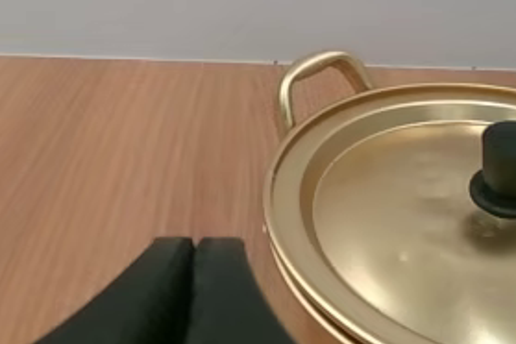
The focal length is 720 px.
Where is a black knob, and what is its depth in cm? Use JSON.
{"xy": [507, 189], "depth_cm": 23.9}
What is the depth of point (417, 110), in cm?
30.7
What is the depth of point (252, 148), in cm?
41.0
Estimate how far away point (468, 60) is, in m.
0.50
